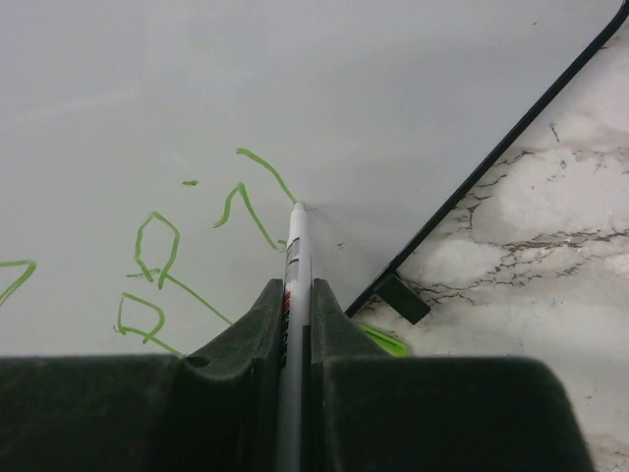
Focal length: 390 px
Query: Of the spot at (251,299) and the spot at (289,145), which has the smaller depth?
Result: the spot at (289,145)
Query: Tell me the distance from the viewpoint to the spot at (382,331). Report lengths in cm. Round it.
Result: 23 cm
Query: Estimate depth: the spot at (138,181). Report lengths in cm. Round it.
Result: 16 cm
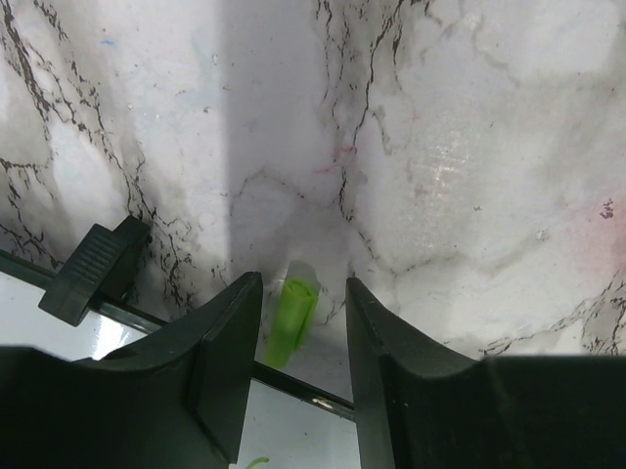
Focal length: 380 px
Query: Of the spot at (293,73) and the spot at (131,288), which has the smaller depth?
Result: the spot at (293,73)
Query: Tell me the distance from the viewpoint to the spot at (152,207). Report lengths in cm. Round it.
Result: 14 cm
Query: Estimate depth: the spot at (189,148). Report lengths in cm. Round it.
Result: 13 cm
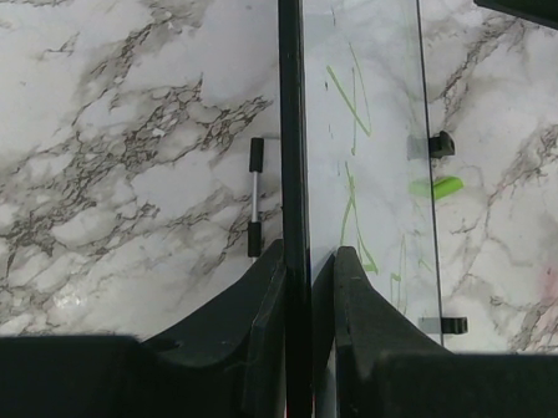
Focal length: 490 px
Query: Of the spot at (370,138) and the spot at (233,214), which has the smaller depth?
Result: the spot at (370,138)
Query: Tell me the distance from the viewpoint to the spot at (463,345). Report lengths in cm. Round it.
Result: 40 cm
Query: Estimate depth: the spot at (452,174). Report lengths in cm. Round it.
Result: 43 cm
